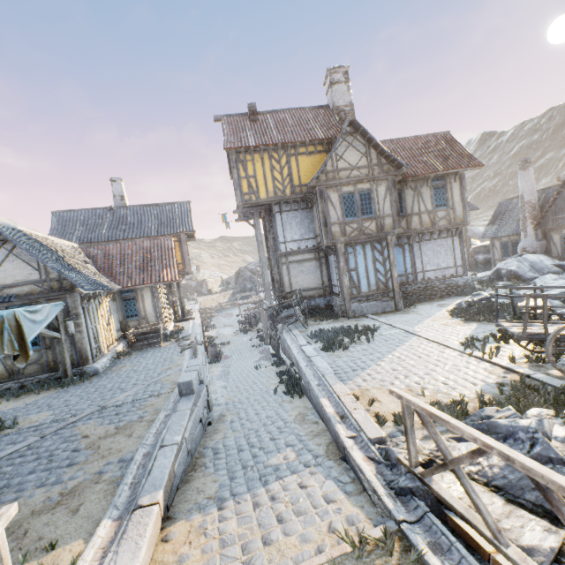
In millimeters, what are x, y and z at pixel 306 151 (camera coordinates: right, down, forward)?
(1383, -7469, 16094)

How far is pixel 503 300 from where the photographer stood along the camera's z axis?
12211mm

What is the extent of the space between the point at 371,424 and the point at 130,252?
1746 centimetres

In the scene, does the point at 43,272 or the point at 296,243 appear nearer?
the point at 43,272

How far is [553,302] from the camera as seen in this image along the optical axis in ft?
35.8

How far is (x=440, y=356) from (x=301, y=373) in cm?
404

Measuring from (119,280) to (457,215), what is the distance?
64.8 feet

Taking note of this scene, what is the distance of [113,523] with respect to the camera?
12.8 feet

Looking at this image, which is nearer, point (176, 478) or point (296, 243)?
point (176, 478)

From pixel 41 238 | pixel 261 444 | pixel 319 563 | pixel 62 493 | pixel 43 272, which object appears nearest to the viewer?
pixel 319 563

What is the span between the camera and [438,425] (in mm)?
4973

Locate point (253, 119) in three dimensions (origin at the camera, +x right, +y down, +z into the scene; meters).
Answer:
(-1.74, -9.87, 17.12)

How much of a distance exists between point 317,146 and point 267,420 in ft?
48.0

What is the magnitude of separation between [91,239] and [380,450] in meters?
22.9

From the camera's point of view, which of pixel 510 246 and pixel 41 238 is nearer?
pixel 41 238

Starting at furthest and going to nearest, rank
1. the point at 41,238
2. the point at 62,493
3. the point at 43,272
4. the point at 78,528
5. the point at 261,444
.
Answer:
1. the point at 41,238
2. the point at 43,272
3. the point at 261,444
4. the point at 62,493
5. the point at 78,528

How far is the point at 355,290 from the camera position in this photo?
15.1m

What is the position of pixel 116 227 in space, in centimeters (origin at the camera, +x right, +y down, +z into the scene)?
(-1278, -424, 2169)

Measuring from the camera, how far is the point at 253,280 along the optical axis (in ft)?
197

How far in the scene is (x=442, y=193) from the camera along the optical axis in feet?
52.4

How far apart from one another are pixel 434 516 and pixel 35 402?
11.7m

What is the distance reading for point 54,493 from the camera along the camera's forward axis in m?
4.74

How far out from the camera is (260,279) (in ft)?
193
